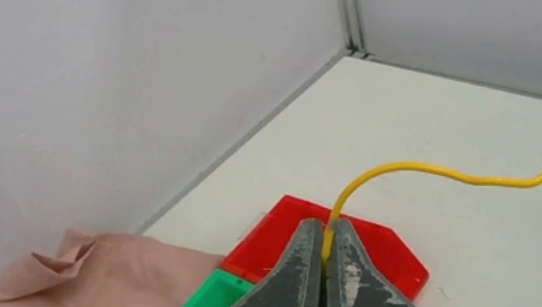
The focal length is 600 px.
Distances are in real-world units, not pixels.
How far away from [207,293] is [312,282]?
1.726 feet

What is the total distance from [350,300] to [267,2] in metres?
0.867

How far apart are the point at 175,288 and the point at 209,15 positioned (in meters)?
0.379

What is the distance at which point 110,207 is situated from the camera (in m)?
0.804

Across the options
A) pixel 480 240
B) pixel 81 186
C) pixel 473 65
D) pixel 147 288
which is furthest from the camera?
pixel 473 65

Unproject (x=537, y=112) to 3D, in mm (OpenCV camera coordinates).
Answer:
(377, -58, 806)

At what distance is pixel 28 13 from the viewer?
66.2cm

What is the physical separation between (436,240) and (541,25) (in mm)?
392

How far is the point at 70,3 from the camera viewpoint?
69.3 centimetres

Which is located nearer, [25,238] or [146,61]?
[25,238]

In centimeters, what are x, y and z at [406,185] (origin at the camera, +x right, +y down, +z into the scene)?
(17.7, 4.1, 76.0)

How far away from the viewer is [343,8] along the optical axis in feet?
3.476

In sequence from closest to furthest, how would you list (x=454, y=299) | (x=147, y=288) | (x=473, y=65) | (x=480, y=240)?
(x=454, y=299), (x=480, y=240), (x=147, y=288), (x=473, y=65)

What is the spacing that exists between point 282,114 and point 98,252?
355 millimetres

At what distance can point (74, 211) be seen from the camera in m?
0.766

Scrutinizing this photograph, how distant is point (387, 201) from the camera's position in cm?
74.5

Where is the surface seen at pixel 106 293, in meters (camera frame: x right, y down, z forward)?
(-0.191, 0.166, 0.723)

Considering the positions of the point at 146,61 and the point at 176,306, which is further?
the point at 146,61

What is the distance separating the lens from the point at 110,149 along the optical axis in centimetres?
78.1

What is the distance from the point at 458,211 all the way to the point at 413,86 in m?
0.285

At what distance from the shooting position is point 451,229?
68.3 cm

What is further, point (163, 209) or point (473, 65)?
point (473, 65)

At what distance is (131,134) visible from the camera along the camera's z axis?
0.799m
